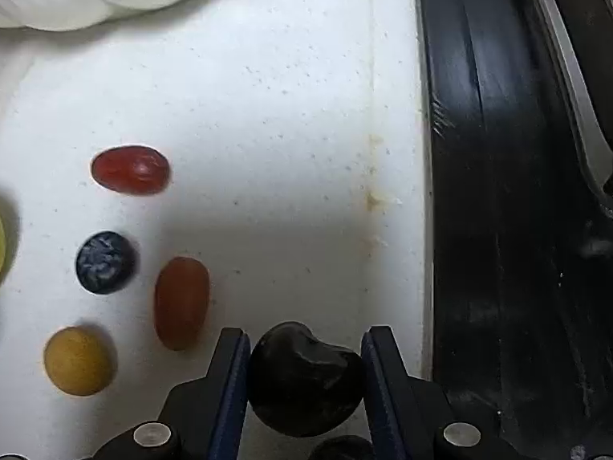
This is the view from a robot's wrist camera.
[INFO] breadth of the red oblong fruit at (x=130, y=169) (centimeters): 2
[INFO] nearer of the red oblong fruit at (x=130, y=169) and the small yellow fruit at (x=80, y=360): small yellow fruit
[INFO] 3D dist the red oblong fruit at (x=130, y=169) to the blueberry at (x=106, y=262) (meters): 0.04
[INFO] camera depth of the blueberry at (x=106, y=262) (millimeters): 156
